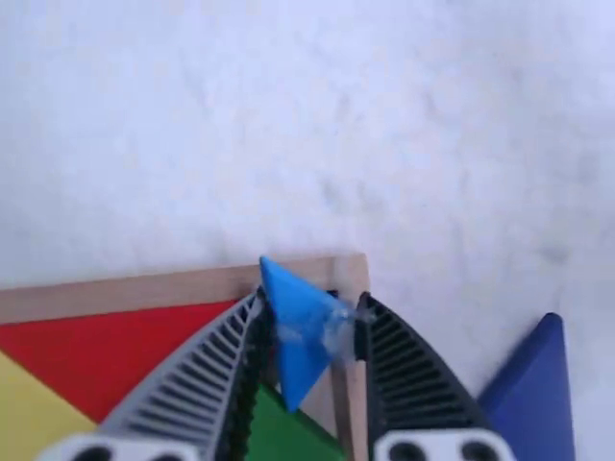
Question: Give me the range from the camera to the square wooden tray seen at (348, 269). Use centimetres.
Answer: It's roughly 13 centimeters from the lens.

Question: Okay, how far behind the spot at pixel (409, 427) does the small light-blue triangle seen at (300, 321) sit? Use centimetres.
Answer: Around 3 centimeters, I think.

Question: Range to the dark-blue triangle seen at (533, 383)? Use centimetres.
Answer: It's about 13 centimeters away.

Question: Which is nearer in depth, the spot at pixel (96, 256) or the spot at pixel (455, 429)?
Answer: The nearer one is the spot at pixel (455, 429).

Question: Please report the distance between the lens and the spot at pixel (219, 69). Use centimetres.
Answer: Maybe 13 centimeters.

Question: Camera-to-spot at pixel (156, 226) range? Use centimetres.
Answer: Depth: 13 centimeters.

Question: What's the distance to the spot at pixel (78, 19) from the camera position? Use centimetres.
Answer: Somewhere near 13 centimeters.

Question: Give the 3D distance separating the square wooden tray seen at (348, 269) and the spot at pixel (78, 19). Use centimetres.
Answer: Best guess: 11 centimeters.

